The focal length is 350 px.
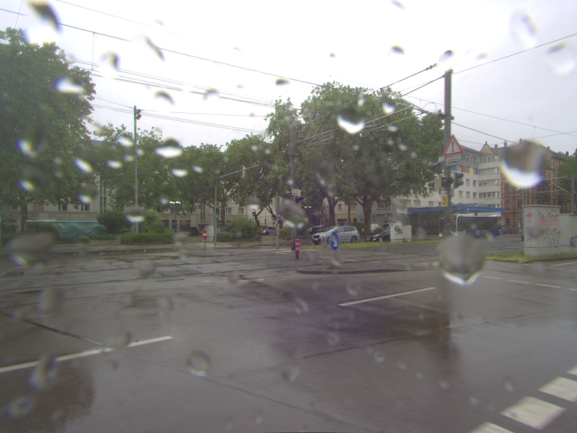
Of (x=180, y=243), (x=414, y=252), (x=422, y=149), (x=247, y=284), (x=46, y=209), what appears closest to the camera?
(x=247, y=284)

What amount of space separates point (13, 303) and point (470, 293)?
9.09m

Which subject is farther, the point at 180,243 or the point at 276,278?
the point at 180,243

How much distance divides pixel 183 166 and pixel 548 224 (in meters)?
56.7

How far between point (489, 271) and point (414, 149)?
123 feet

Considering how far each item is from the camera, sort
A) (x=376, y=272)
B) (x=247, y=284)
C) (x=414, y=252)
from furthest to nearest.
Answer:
1. (x=414, y=252)
2. (x=376, y=272)
3. (x=247, y=284)

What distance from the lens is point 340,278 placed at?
962cm

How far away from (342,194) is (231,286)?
35.3 meters

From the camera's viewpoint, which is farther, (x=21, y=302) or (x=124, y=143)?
(x=124, y=143)

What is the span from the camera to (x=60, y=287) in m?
8.50

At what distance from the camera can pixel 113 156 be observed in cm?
5593

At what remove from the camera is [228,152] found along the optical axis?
71.2m

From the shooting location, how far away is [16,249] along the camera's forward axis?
2422 centimetres

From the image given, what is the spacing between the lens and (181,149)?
201ft

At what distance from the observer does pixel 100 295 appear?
7.44 metres

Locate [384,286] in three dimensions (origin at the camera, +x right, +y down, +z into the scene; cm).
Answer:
(231, 161, 839)

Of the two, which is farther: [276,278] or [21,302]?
[276,278]

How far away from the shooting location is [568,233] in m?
15.5

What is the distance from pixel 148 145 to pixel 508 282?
58.8 m

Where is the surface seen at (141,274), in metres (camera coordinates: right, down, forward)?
(-4.28, 1.63, 10.56)

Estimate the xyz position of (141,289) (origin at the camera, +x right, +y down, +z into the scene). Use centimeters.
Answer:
(-322, 156, 795)

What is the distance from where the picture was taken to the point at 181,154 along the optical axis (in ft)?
202

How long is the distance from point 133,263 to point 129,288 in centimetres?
623
